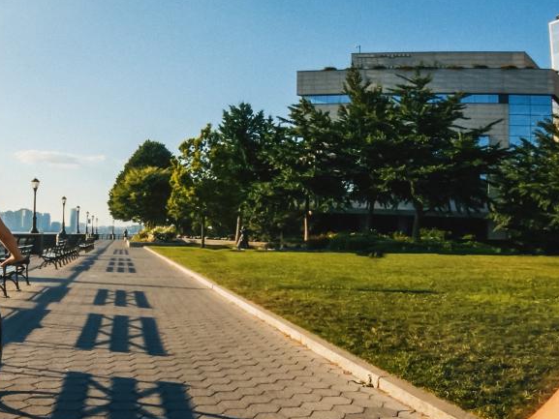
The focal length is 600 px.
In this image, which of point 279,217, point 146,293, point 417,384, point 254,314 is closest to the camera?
point 417,384

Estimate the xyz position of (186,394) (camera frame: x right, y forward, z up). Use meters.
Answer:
(-0.97, 5.95, -1.93)

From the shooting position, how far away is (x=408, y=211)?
6417 centimetres

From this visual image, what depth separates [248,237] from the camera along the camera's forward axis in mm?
57492

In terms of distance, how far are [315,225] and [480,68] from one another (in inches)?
1105

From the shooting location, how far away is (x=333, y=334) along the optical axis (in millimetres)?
9182

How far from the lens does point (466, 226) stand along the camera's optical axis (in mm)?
65521

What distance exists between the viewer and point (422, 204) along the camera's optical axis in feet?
161

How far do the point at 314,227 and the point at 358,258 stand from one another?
2778 cm

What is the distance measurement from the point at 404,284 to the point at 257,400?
41.8 feet

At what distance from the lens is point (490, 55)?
83396 mm

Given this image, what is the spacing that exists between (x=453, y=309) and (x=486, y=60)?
76741 millimetres

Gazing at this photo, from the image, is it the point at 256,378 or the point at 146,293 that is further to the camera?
the point at 146,293

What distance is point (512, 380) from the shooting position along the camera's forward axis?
6428mm

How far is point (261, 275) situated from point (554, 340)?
42.5ft

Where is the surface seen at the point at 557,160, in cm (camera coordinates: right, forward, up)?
(2052, 4839, 341)

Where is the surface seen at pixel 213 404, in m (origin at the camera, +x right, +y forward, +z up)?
(-0.65, 5.62, -1.92)

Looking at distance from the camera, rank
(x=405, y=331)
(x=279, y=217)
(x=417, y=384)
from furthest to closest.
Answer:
(x=279, y=217) → (x=405, y=331) → (x=417, y=384)

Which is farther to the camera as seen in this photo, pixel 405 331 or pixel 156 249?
pixel 156 249

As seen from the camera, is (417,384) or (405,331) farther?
(405,331)

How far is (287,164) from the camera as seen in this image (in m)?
47.6

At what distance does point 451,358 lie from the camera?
7520 mm

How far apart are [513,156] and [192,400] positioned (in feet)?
164
